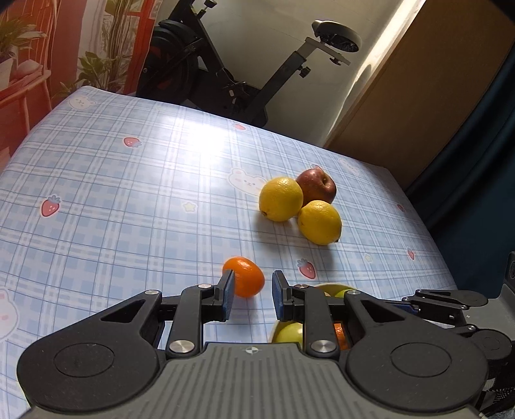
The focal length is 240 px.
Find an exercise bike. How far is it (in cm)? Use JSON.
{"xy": [172, 76], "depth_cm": 95.1}
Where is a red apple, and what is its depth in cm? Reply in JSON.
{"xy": [317, 185], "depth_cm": 33.1}
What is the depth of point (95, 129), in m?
0.300
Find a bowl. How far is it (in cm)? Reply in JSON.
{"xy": [331, 288], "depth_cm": 25.4}
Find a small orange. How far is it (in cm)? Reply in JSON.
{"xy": [249, 278], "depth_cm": 22.2}
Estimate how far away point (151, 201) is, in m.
0.268
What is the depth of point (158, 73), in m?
0.938
